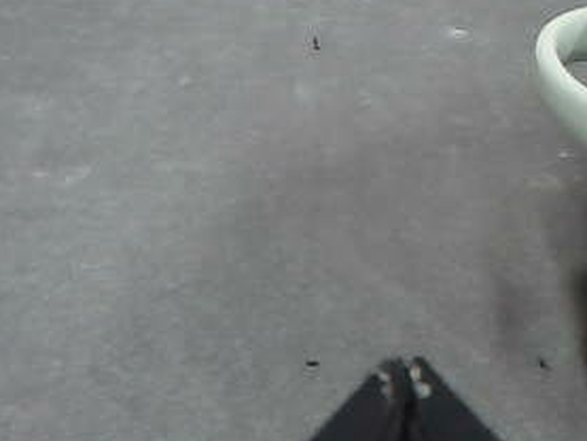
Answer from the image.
Pixel column 87, row 210 sits 39 cm from the camera.
Measured from the camera, pixel column 172, row 234 is 38 cm away.
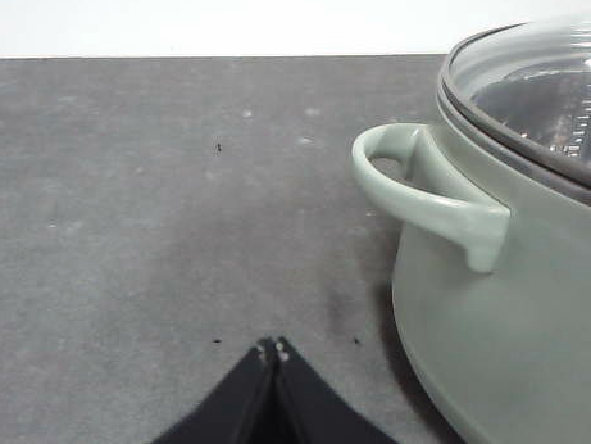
Pixel column 576, row 146 sits 33 cm from the camera.
Measured from the camera, pixel column 421, row 350 is 25 cm away.
